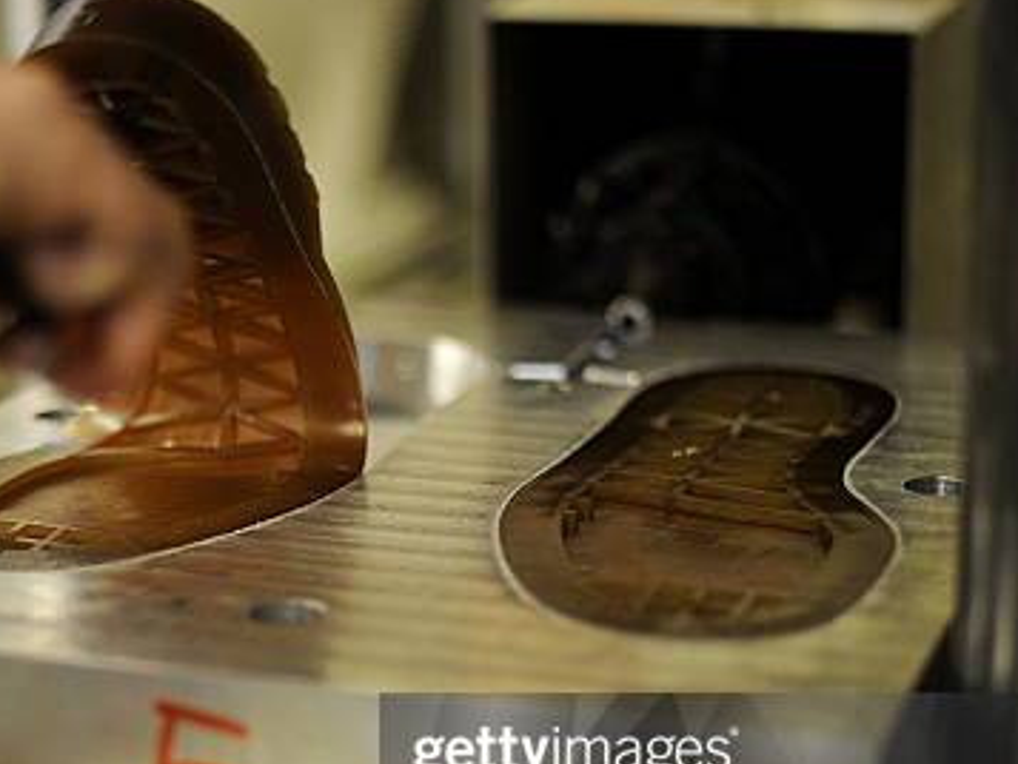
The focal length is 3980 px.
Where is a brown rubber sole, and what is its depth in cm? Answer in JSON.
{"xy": [226, 334], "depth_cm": 142.3}
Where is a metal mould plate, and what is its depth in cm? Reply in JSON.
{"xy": [283, 671], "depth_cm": 121.9}
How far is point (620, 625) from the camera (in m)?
1.255
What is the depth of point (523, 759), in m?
1.205
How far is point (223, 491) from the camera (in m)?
1.419
